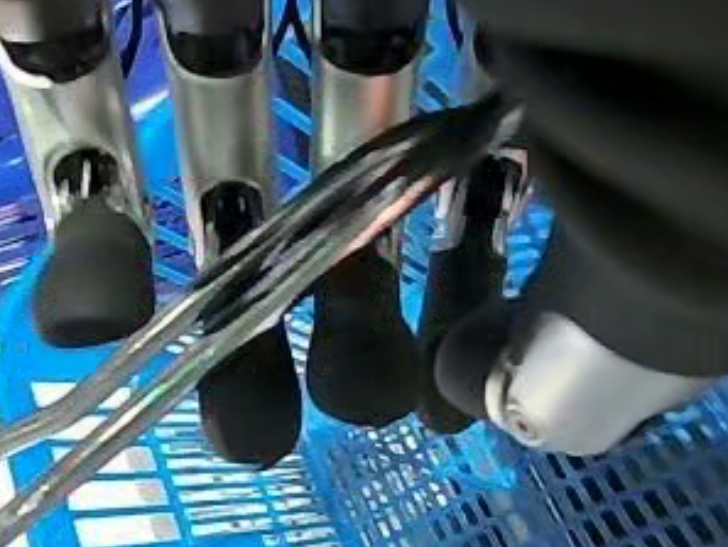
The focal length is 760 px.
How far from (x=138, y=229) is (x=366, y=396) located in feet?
0.151

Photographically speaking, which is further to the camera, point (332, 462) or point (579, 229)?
point (332, 462)

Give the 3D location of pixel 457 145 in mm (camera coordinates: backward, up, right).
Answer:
(-116, 17, 12)

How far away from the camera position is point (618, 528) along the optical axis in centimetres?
39.3

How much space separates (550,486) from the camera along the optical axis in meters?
0.417

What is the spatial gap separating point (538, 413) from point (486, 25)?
0.052 m

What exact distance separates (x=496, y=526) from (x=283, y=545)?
0.117 m

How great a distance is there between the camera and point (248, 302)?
11.4 centimetres

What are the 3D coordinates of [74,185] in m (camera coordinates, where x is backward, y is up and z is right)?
(-0.116, 0.014, -0.044)

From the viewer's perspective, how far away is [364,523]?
1.457 feet

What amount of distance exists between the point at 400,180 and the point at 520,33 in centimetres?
4.9

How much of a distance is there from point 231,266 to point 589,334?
50 millimetres

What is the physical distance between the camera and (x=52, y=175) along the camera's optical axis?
0.382 ft

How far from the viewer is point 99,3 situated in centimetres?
10.4

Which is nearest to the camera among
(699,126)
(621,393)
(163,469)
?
(699,126)

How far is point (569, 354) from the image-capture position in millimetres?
94

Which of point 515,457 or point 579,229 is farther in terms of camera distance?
point 515,457

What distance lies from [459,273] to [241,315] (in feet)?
0.174

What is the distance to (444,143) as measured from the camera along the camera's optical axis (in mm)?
116

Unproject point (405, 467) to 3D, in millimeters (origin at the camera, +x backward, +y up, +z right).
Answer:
(-448, -113, 25)

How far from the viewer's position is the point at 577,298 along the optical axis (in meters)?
0.090

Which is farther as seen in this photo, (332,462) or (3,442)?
(332,462)

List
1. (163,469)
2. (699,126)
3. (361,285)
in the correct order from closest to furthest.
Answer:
(699,126), (361,285), (163,469)
